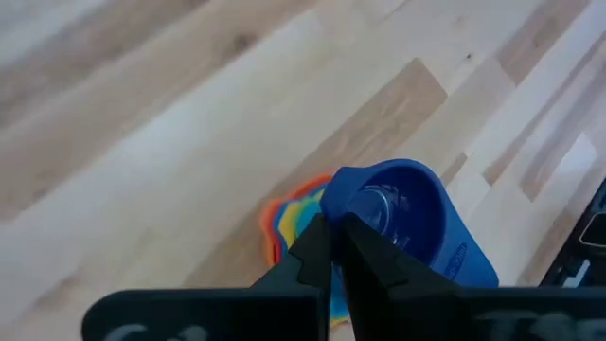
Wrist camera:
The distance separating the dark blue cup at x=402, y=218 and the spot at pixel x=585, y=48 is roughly 43 centimeters.
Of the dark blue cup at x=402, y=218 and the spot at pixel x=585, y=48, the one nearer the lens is the dark blue cup at x=402, y=218.
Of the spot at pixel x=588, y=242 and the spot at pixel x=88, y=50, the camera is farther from the spot at pixel x=588, y=242.
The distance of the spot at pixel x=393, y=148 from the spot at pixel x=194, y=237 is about 18 centimeters.
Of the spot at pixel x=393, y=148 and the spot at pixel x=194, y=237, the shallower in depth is the spot at pixel x=194, y=237.
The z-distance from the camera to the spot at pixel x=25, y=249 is 17 centimeters.
